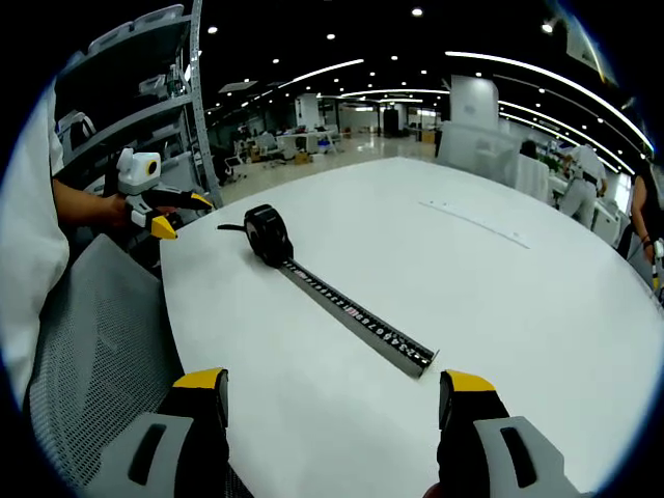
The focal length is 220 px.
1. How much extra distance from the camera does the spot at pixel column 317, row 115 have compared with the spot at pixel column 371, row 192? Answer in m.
About 4.443 metres further away.
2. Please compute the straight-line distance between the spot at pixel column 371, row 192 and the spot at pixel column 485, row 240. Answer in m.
It's about 0.319 metres.
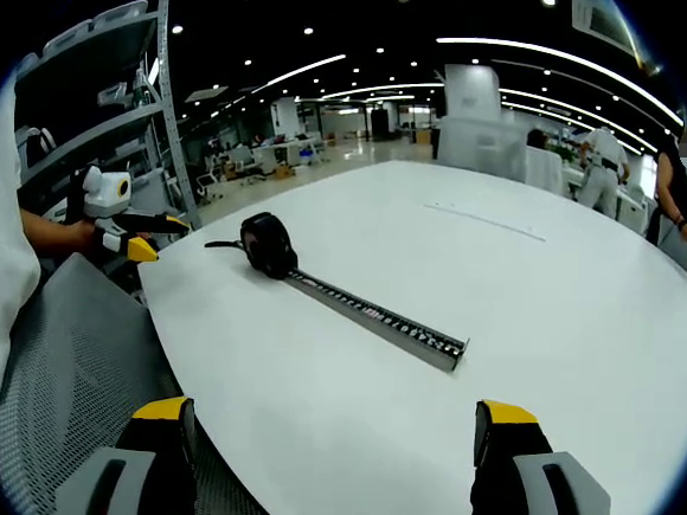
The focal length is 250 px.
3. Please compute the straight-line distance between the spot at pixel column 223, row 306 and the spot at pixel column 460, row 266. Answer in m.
It's about 0.316 metres.
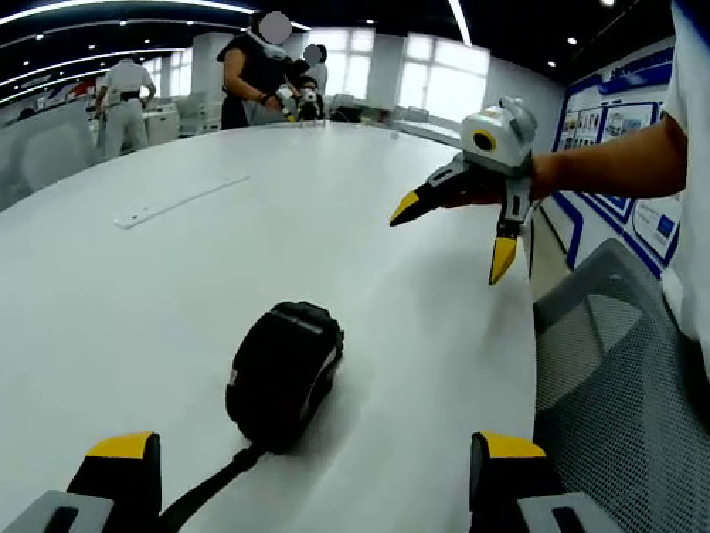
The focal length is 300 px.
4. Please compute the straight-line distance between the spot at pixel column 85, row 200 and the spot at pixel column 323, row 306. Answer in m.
It's about 0.607 metres.
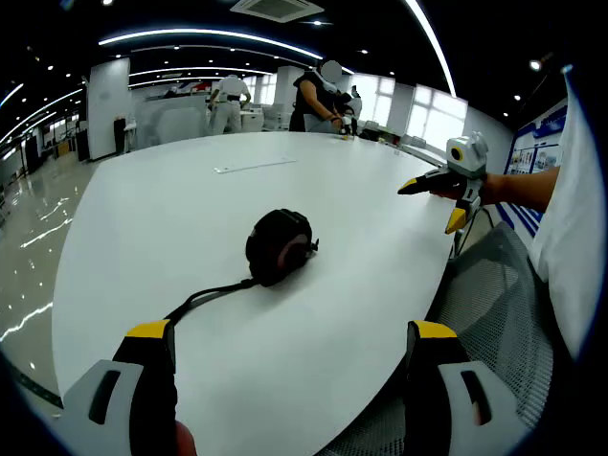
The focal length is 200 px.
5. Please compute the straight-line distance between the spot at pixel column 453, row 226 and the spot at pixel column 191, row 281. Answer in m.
It's about 0.388 metres.
